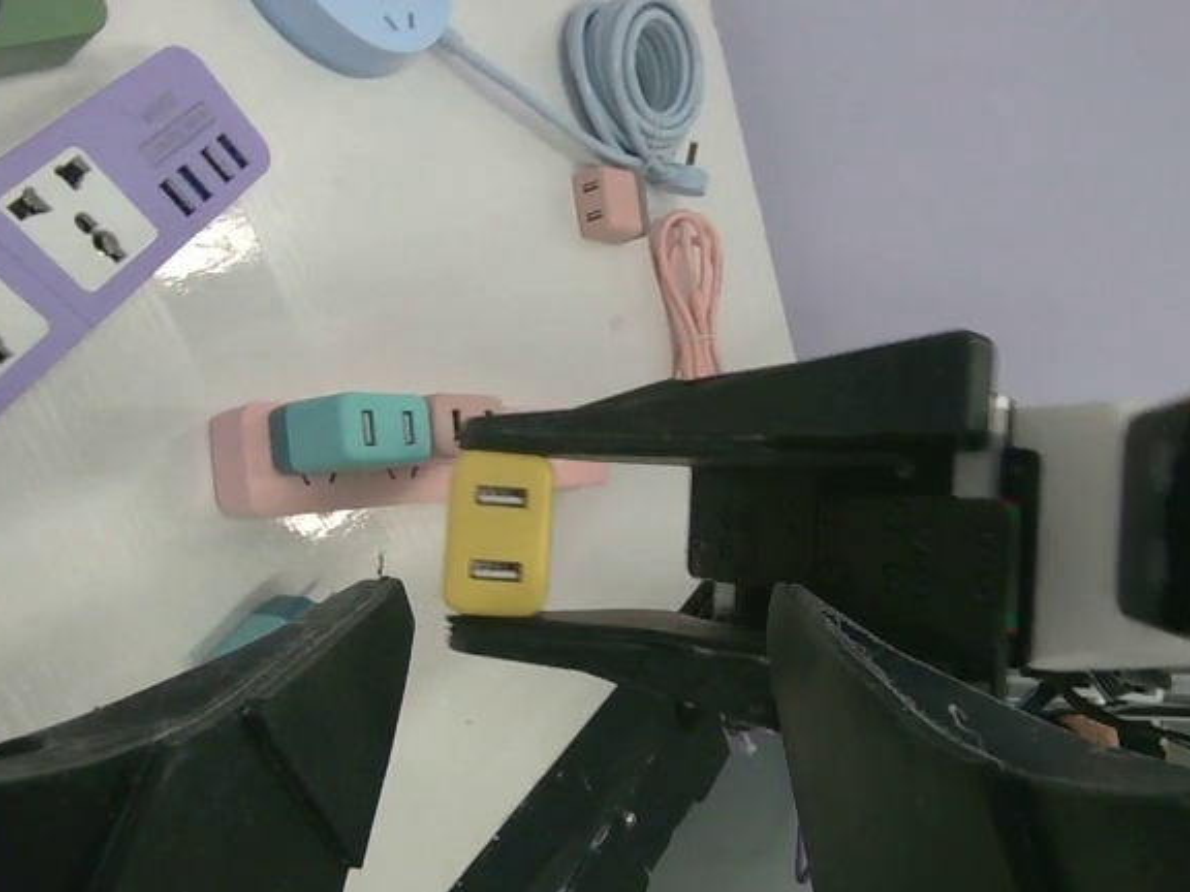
Input: If the photo were read like a map with north at the top, which of the small pink plug at (606,203) or the pink power strip would be further north?
(A) the pink power strip
(B) the small pink plug
Output: B
Input: Turn the image a quarter turn counterclockwise. Which of the teal plug at (356,438) or the small pink plug at (606,203) would then be further left?
(A) the small pink plug
(B) the teal plug
Output: A
Input: If the pink power strip were put where the small pink plug at (606,203) is and the small pink plug at (606,203) where the pink power strip is, would the small pink plug at (606,203) be moving toward the camera?
(A) no
(B) yes
Output: B
Input: Someone named the side of the small pink plug at (606,203) that the pink power strip is on and got it wrong. Which side did they name, left or right?
(A) left
(B) right
Output: B
Input: Which would a tape measure from the camera show a smaller reading for, the small pink plug at (606,203) or the pink power strip?
(A) the pink power strip
(B) the small pink plug
Output: A
Input: If I want to set a napkin beside the teal plug at (356,438) on the side away from the small pink plug at (606,203), which side of the teal plug at (356,438) is that in the image, right or left?
(A) right
(B) left
Output: B
